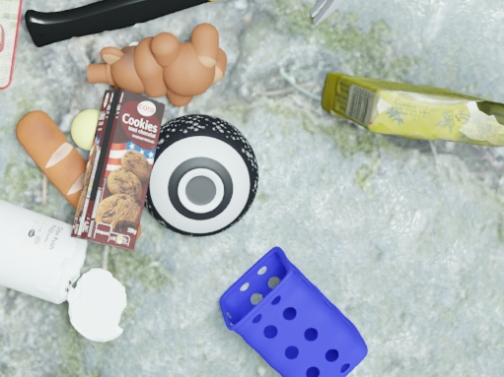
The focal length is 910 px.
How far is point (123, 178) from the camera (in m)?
0.83
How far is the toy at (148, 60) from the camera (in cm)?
86.0
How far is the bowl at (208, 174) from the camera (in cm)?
86.9
